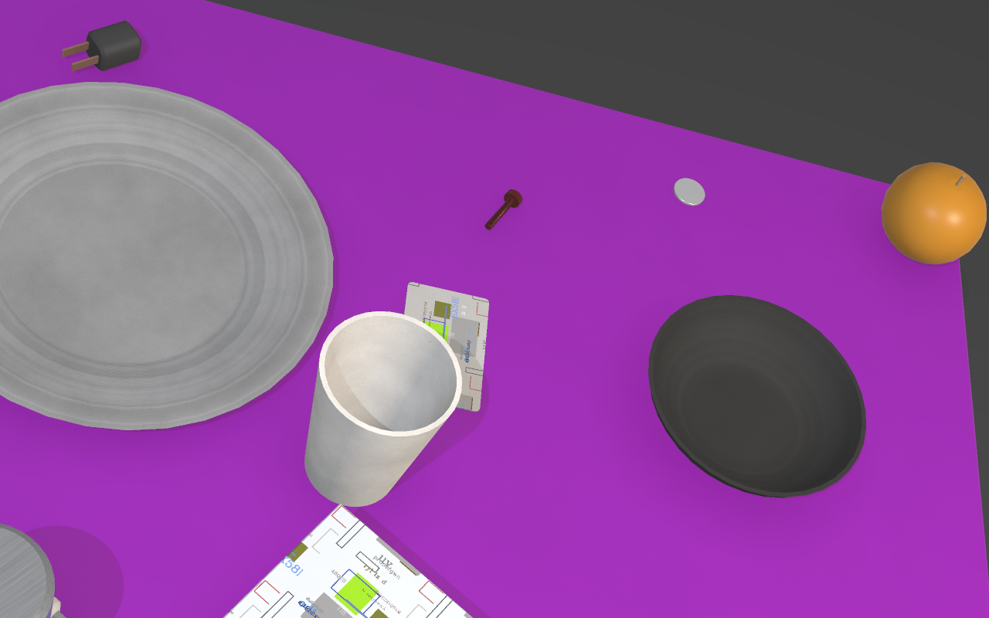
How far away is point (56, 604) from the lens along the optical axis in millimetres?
887

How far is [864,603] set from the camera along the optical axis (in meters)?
1.044

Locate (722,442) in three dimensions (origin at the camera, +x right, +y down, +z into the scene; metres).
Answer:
(0.144, 0.085, 1.077)

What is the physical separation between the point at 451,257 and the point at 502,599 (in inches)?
9.45

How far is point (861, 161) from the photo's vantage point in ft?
7.530

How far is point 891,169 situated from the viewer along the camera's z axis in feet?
7.552

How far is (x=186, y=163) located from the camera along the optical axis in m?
1.077

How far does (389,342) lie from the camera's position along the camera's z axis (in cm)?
95.3

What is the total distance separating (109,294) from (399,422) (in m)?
0.190

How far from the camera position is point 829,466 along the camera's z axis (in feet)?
3.508

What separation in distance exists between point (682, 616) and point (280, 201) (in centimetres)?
35.7

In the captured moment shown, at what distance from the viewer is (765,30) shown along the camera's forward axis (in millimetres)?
2388

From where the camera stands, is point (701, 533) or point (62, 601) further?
point (701, 533)

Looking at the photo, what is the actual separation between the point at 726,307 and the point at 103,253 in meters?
0.398

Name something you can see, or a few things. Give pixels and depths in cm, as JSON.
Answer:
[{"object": "coin", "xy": [689, 191], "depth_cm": 119.4}, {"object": "cup", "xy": [382, 393], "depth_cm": 98.5}]

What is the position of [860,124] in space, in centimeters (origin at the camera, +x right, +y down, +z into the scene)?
(50.3, -25.3, 233.5)

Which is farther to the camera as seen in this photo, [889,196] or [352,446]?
[889,196]

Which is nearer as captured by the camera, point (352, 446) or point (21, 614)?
point (21, 614)
